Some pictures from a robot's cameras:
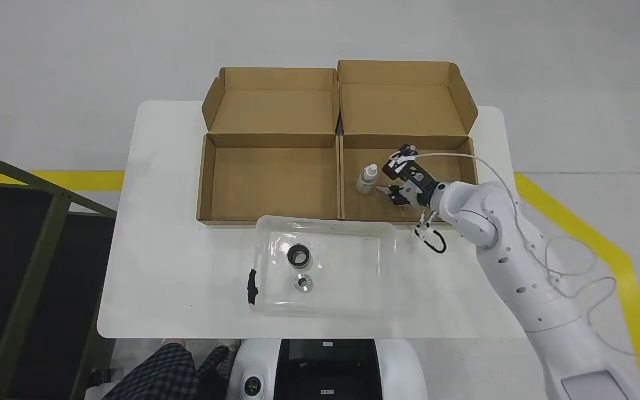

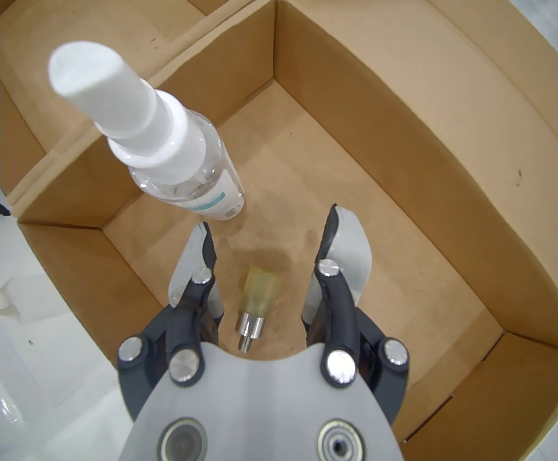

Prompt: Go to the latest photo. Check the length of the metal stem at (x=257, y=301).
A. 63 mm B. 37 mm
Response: A.

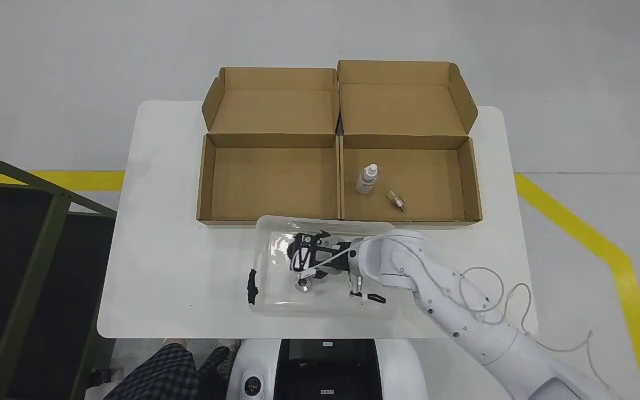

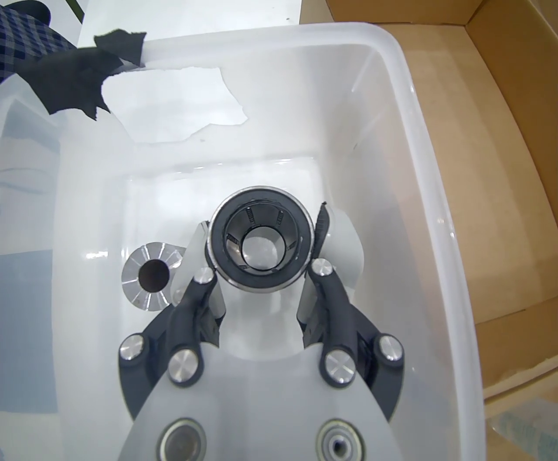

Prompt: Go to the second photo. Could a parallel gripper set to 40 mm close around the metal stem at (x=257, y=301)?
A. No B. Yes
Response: B.

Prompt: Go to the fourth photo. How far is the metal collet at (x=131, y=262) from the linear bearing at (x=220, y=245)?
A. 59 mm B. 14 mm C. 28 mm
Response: A.

